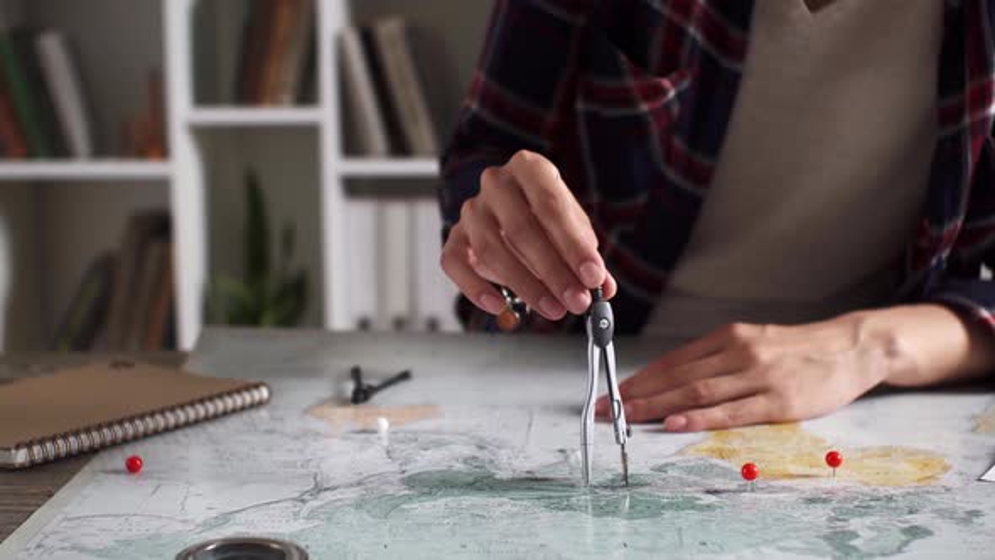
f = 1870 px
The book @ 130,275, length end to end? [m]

It comes to about 0.21 metres.

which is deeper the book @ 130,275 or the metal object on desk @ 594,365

Farther: the book

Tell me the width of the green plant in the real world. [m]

Something like 0.13 metres.

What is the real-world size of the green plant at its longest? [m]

About 0.22 metres.

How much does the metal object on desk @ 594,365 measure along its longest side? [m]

Estimated 0.12 metres.

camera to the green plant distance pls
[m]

Estimated at 2.76 metres.

